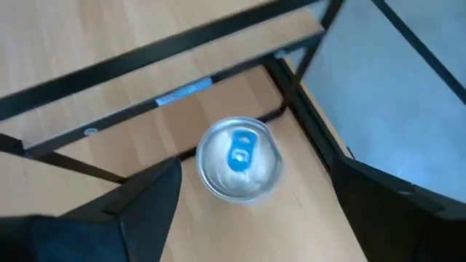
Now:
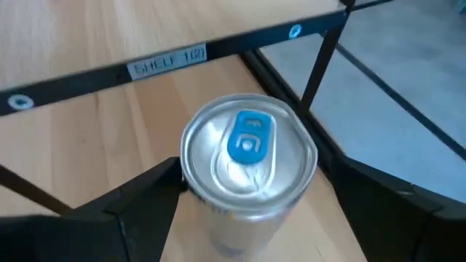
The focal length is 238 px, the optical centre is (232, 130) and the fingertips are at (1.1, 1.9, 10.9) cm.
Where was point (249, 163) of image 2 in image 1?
[241, 170]
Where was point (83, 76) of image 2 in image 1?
[128, 111]
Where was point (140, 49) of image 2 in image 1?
[163, 86]
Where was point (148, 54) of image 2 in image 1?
[169, 91]
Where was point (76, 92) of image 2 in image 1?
[123, 118]
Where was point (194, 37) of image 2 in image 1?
[201, 72]
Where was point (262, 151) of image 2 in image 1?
[249, 160]
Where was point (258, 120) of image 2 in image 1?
[247, 137]
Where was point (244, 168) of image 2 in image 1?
[238, 173]
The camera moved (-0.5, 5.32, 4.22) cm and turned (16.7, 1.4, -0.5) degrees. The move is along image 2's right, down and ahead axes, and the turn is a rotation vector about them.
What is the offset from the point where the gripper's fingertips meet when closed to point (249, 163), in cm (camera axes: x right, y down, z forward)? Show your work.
In image 1: (241, 170)
Lens distortion: small
Corrected for the turn = (241, 170) rotated by (-16.7, -1.4, 0.5) degrees = (235, 247)
Disparity in y = 247 - 163 = 84 px
Pixels from centre = 247 - 130 = 117 px
Depth = (focal length * move down - pixels from centre * move ahead) / disparity = (238 * 5.32 - 117 * 4.22) / 84 = (1266.16 - 493.74) / 84 = 772.42 / 84 = 9.2 cm
Right of the camera = (x - centre x) * depth / focal length = (249 - 232) * 9.2 / 238 = 0.7 cm
Down from the camera = (y - centre y) * depth / focal length = (163 - 130) * 9.2 / 238 = 1.3 cm
From the fingertips = (right, down, depth) - fingertips = (0.7, 1.3, 9.2) - (1.1, 1.9, 10.9) = (-0.4, -0.6, -1.7) cm
Between the fingers? maybe
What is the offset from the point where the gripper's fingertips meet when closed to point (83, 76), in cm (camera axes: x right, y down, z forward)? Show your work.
In image 1: (128, 111)
Lens distortion: small
Corrected for the turn = (128, 111) rotated by (-16.7, -1.4, 0.5) degrees = (119, 180)
Disparity in y = 180 - 76 = 104 px
Pixels from centre = 180 - 130 = 50 px
Depth = (focal length * move down - pixels from centre * move ahead) / disparity = (238 * 5.32 - 50 * 4.22) / 104 = (1266.16 - 211) / 104 = 1055.16 / 104 = 10.1 cm
Right of the camera = (x - centre x) * depth / focal length = (83 - 232) * 10.1 / 238 = -6.3 cm
Down from the camera = (y - centre y) * depth / focal length = (76 - 130) * 10.1 / 238 = -2.3 cm
From the fingertips = (right, down, depth) - fingertips = (-6.3, -2.3, 10.1) - (1.1, 1.9, 10.9) = (-7.4, -4.2, -0.8) cm
Between the fingers? no
